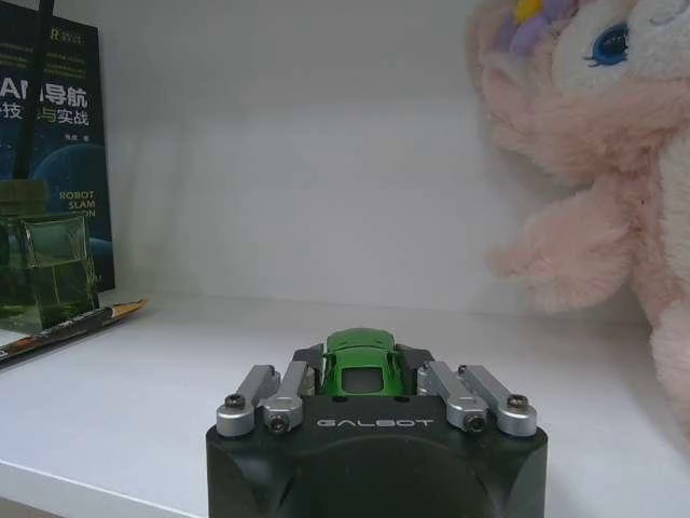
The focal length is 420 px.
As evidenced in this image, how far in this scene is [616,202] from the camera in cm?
21.9

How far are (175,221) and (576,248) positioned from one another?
1.147 ft

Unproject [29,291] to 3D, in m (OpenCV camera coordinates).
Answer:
(-0.229, 0.021, 0.307)

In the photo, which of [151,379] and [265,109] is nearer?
[151,379]

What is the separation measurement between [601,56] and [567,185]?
2.86 inches

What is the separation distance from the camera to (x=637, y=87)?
0.637 feet

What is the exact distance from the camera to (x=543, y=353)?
0.257m

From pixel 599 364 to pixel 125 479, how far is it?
0.246m

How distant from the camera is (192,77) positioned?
14.89 inches

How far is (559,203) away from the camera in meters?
0.239

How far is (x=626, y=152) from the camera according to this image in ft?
0.693

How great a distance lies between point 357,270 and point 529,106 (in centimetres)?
17.9

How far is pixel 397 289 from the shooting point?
1.147ft

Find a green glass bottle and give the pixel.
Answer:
(38, 271)

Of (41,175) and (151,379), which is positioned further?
(41,175)

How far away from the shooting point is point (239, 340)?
0.968 feet

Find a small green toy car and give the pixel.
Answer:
(364,362)

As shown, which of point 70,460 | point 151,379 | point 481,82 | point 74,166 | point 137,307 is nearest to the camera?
point 70,460

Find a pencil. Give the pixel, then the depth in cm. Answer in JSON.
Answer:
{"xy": [74, 323], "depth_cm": 30.7}

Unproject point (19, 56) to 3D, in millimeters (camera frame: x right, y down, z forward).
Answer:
(-270, -173, 351)
